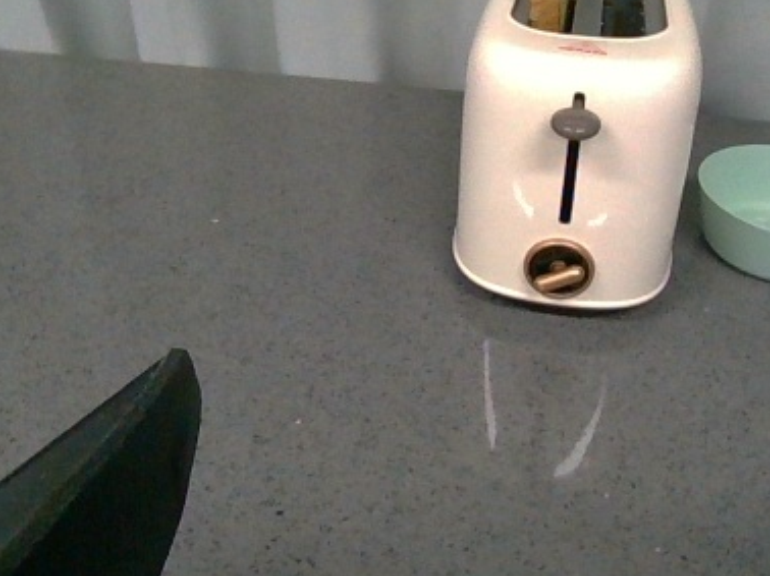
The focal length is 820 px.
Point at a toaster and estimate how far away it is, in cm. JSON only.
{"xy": [577, 114], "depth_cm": 39.0}
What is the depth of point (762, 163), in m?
0.60
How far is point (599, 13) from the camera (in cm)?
47.7
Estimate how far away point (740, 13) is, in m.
0.70
